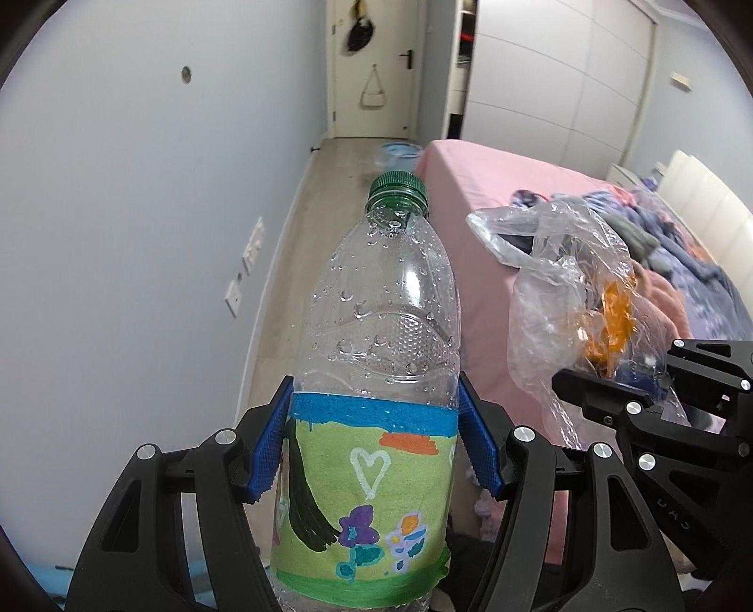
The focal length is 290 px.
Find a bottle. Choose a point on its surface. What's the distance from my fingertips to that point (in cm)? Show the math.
Where the fingertips would meet: at (373, 383), depth ≈ 13.1 cm
Bottle: at (380, 376), depth ≈ 9.0 cm
Forward = object depth - fingertip depth = 9.0 - 13.1 = -4.1 cm
Right of the fingertips ≈ 0.2 cm
Down from the fingertips ≈ -1.3 cm
Total distance = √(forward² + right² + down²) = √((-4.1)² + 0.2² + (-1.3)²) = 4.3 cm
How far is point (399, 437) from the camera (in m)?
0.080
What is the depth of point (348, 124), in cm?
247.9
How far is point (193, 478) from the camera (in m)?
0.061
